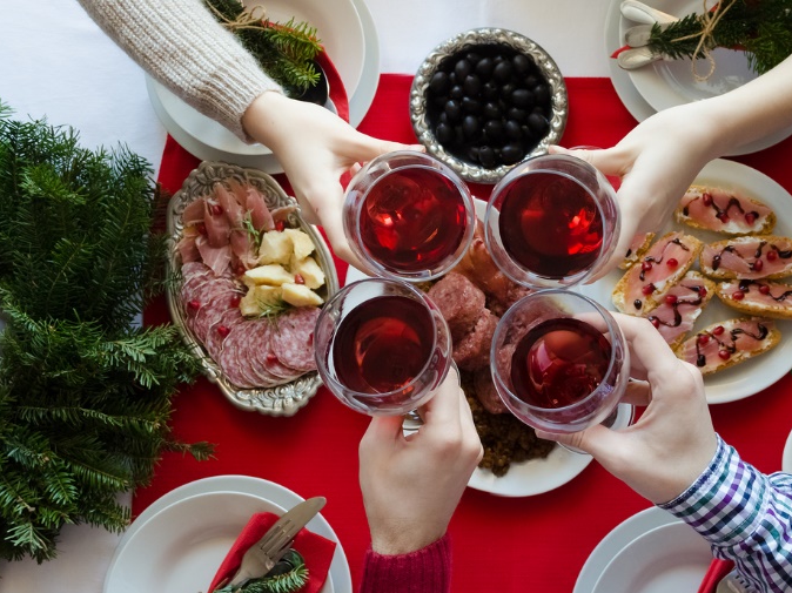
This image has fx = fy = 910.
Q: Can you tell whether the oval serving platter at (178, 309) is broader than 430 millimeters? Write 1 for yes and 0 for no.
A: 0
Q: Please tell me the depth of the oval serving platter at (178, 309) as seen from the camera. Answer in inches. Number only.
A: 37.0
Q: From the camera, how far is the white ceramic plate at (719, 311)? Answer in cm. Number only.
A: 100.8
